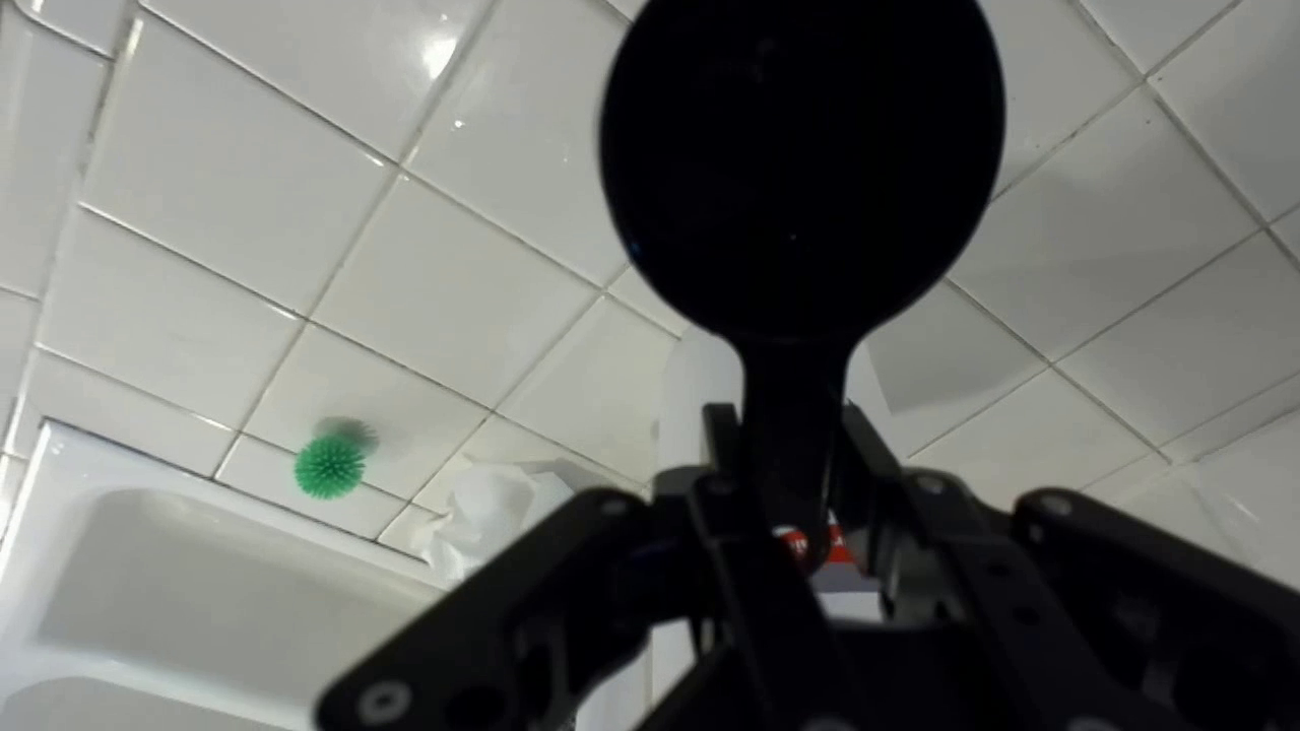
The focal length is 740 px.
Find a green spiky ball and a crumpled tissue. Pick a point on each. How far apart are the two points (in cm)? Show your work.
Green spiky ball: at (331, 468), depth ≈ 43.2 cm
Crumpled tissue: at (492, 508), depth ≈ 45.7 cm
Gap in the image plane ≈ 9.2 cm
Depth gap = 45.7 − 43.2 = 2.5 cm
Straight-line distance = √(gap in the image plane² + depth gap²) = √(9.2² + 2.5²) = 9.5 cm
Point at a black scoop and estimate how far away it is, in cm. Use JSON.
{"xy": [803, 173], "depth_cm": 15.4}
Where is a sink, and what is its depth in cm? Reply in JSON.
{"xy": [204, 569], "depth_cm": 67.0}
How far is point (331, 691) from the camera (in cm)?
8.4
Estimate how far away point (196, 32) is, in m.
0.294
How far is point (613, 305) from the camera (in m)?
0.385
